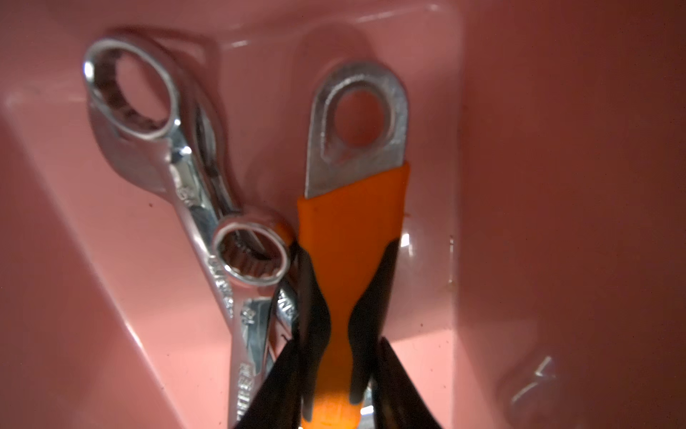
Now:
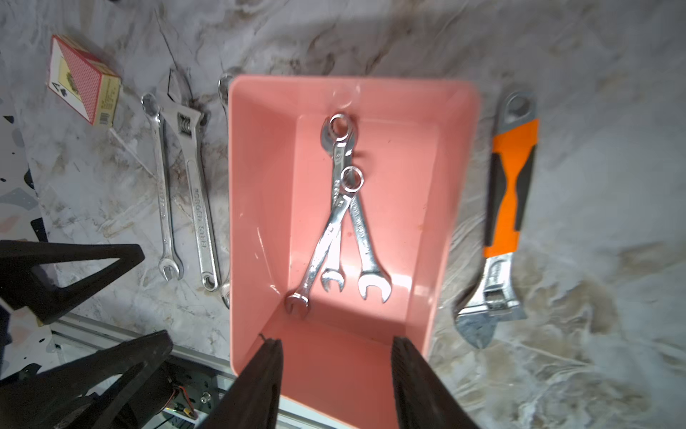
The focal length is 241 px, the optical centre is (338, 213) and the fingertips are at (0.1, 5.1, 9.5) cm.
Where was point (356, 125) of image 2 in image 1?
[202, 75]
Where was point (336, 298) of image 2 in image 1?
out of view
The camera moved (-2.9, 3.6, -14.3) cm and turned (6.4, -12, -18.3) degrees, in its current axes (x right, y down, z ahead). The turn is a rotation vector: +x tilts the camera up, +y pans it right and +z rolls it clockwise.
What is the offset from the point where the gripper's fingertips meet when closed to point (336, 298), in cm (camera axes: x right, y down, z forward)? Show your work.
Same point in image 1: out of view, so can't triangulate
Depth ~ 25.9 cm
Right of the camera ~ -0.2 cm
Down from the camera ~ 8.5 cm
From the fingertips = (right, down, depth) - fingertips = (-0.2, 8.5, 25.9) - (0.1, 5.1, 9.5) = (-0.3, 3.4, 16.4) cm
Would the fingertips close on that exact spot? no
